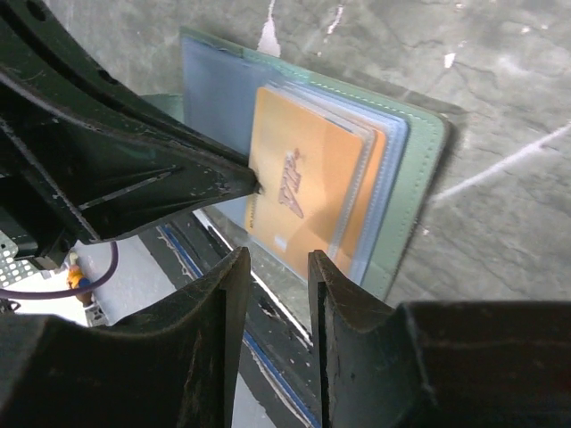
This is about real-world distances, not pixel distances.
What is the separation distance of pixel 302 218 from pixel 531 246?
0.298ft

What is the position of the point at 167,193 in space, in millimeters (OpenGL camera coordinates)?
(-60, 9, -170)

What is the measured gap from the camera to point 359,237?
0.491 feet

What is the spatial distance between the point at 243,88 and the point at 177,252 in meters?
0.178

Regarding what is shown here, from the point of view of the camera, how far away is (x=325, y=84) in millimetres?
145

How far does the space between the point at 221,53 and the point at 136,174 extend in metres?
0.076

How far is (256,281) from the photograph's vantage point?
0.773 feet

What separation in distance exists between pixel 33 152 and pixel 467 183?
0.526 ft

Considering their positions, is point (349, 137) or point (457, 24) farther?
point (349, 137)

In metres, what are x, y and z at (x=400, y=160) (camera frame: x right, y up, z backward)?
(0.039, 0.019, -0.128)

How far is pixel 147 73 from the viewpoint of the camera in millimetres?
255

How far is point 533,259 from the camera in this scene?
0.367 feet

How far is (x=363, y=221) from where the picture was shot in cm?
14.5

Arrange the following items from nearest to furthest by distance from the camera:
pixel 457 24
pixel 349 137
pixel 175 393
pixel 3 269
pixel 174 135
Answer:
1. pixel 175 393
2. pixel 457 24
3. pixel 349 137
4. pixel 174 135
5. pixel 3 269

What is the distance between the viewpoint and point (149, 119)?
6.12 inches

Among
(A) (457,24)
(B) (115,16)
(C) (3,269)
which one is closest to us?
(A) (457,24)

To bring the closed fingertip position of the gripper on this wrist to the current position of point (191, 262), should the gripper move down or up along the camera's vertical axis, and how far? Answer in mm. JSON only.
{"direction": "down", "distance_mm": 27}

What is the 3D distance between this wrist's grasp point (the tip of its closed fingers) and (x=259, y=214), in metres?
0.042

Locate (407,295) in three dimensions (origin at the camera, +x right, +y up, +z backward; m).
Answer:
(0.050, -0.036, -0.152)

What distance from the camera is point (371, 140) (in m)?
0.126

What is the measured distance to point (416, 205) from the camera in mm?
133

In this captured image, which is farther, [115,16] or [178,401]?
[115,16]

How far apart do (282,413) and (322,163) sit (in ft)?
0.677

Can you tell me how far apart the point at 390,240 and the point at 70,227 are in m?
0.144

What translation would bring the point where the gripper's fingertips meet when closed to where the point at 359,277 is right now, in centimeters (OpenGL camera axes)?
(3.4, -1.3, -1.1)

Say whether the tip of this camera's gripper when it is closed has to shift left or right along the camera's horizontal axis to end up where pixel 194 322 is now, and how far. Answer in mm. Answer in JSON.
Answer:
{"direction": "left", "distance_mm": 17}

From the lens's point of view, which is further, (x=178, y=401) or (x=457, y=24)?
(x=457, y=24)
